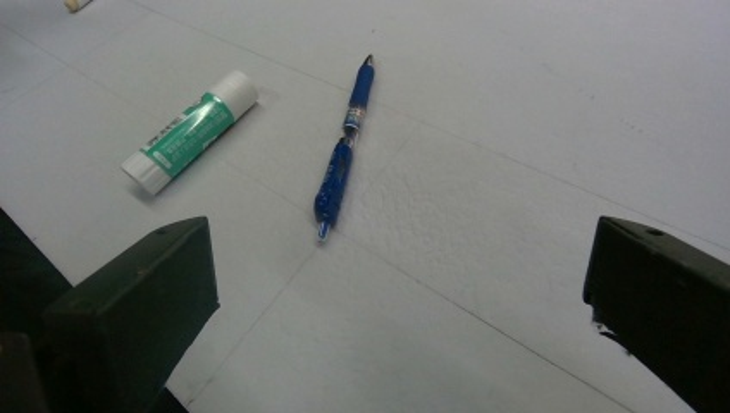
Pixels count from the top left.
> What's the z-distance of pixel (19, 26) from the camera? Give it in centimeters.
37.1
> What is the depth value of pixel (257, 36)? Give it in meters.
0.314
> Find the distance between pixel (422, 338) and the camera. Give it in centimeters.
17.2
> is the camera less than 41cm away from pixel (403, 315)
yes
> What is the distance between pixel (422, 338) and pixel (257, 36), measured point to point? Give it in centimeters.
27.4
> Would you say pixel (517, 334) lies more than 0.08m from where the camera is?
yes
